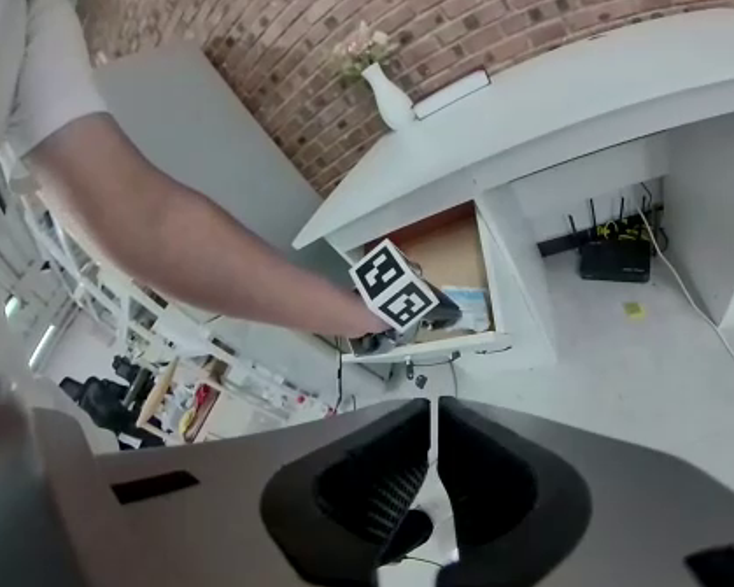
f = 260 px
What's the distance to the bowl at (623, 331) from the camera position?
This image doesn't seem to have a bowl in it.
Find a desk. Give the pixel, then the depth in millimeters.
(603, 81), 201mm
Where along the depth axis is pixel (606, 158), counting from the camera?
Looks like 526mm.
